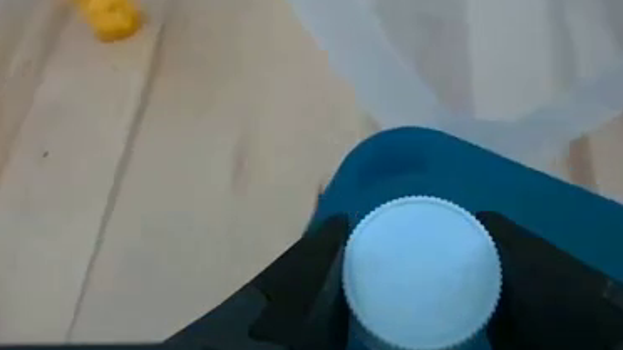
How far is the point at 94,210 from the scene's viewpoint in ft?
0.673

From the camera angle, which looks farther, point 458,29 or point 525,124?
point 458,29

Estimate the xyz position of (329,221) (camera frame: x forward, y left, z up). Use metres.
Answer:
(0.102, -0.004, -0.009)

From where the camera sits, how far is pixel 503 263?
8.5cm

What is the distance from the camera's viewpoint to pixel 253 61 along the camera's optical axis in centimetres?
22.9

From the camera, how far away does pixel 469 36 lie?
8.82 inches

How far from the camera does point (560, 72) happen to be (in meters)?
0.211

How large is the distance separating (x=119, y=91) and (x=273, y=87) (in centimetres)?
6.3

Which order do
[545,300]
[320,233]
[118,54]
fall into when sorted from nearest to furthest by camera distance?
[545,300] < [320,233] < [118,54]

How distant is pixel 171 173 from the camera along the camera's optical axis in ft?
0.684

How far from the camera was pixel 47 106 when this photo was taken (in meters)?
0.228

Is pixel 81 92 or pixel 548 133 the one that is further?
pixel 81 92

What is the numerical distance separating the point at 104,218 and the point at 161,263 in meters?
0.029

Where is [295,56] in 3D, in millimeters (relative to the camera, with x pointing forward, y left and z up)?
(228, 6, 50)

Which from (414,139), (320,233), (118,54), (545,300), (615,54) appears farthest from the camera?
(118,54)

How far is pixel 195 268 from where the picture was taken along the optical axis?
19.1 centimetres

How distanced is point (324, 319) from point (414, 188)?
0.062 m

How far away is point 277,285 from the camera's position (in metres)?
0.075

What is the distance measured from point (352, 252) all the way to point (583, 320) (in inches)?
1.42

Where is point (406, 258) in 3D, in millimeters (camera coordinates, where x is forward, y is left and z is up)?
(86, -15, -13)

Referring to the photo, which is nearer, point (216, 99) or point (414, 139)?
point (414, 139)

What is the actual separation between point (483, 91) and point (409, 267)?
14.5 cm

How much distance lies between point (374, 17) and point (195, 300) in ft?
0.449
